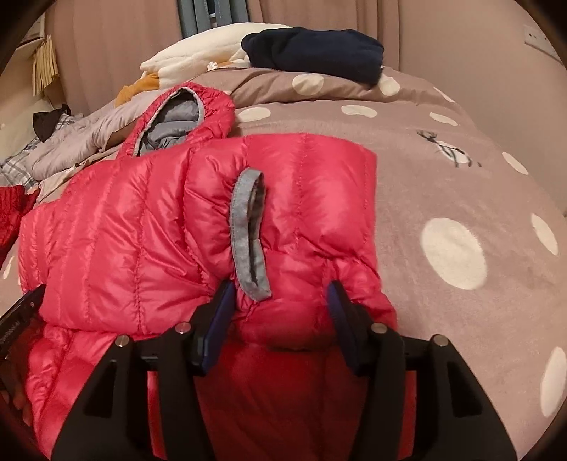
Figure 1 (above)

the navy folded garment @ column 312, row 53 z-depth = 337 millimetres.
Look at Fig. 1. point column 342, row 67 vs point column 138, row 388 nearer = Point column 138, row 388.
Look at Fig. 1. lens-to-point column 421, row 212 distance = 158 millimetres.
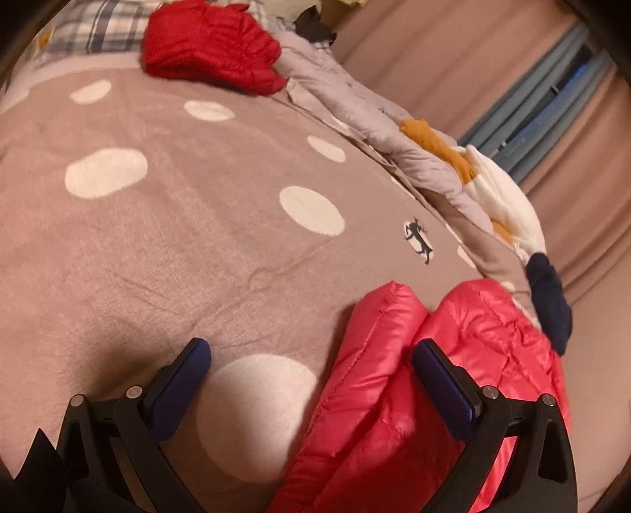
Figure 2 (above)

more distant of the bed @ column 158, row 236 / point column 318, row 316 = Point column 318, row 316.
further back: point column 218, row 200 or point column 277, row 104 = Point column 277, row 104.
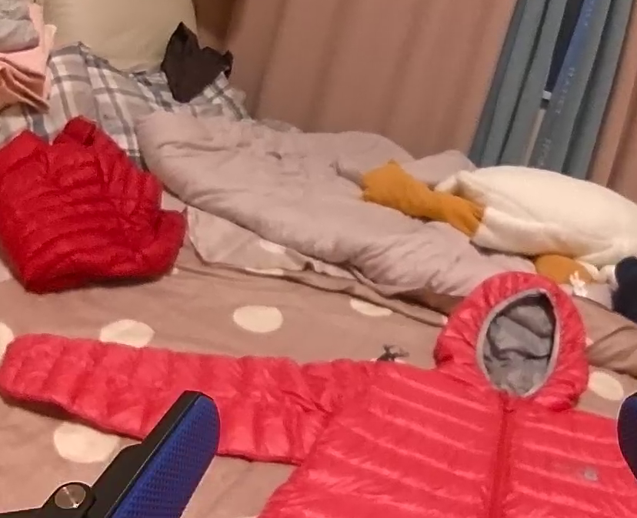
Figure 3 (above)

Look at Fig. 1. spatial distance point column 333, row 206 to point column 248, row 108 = 347 millimetres.
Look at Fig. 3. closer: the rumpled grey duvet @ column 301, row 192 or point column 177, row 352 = Point column 177, row 352.
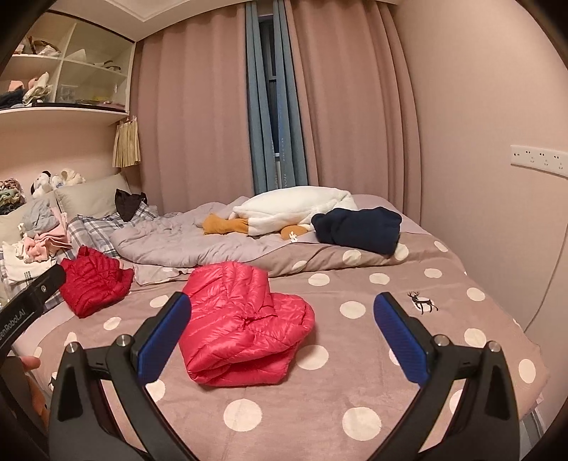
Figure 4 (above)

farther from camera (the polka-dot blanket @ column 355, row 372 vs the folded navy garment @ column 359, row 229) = The folded navy garment.
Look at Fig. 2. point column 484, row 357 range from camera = 105 millimetres.
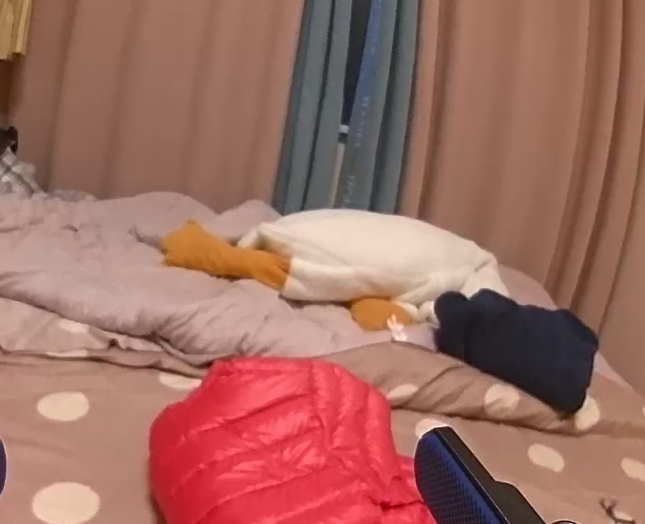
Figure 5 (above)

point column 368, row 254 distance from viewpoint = 904 millimetres.
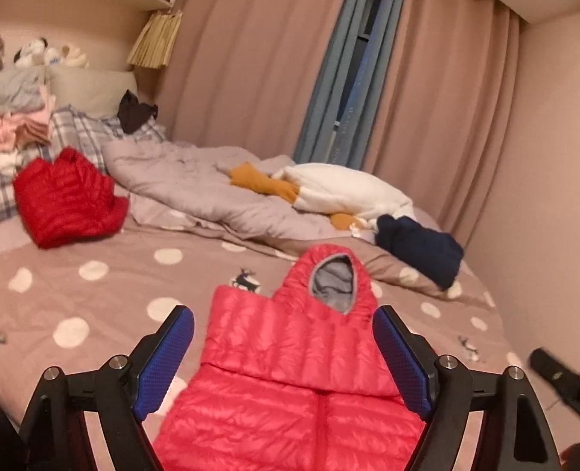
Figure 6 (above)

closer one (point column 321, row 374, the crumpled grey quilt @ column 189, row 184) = Point column 321, row 374.
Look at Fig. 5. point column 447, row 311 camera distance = 792 millimetres.
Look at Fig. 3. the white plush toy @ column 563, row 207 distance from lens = 821 millimetres.
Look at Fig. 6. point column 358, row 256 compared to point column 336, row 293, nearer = Point column 336, row 293.
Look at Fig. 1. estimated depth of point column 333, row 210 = 108 millimetres.
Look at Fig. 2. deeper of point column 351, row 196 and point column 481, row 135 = Point column 481, row 135.
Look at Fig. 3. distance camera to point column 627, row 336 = 634 millimetres.
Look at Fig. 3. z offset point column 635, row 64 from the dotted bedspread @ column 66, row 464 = 744 millimetres.
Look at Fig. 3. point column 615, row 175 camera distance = 1229 millimetres.
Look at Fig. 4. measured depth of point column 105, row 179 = 1182 millimetres.
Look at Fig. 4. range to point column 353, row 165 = 1363 millimetres.
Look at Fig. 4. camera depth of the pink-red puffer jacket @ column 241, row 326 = 331 millimetres.
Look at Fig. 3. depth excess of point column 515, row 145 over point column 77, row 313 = 795 millimetres.
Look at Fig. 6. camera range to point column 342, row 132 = 1353 millimetres.
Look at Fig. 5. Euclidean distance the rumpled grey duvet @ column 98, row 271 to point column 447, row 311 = 632 millimetres.
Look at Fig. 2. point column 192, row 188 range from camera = 149 millimetres.
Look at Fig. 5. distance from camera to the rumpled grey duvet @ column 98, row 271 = 841 millimetres.
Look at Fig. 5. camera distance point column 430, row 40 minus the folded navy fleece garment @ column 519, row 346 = 577 millimetres.
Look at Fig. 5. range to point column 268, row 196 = 1486 millimetres.
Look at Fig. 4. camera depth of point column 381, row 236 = 686 millimetres.
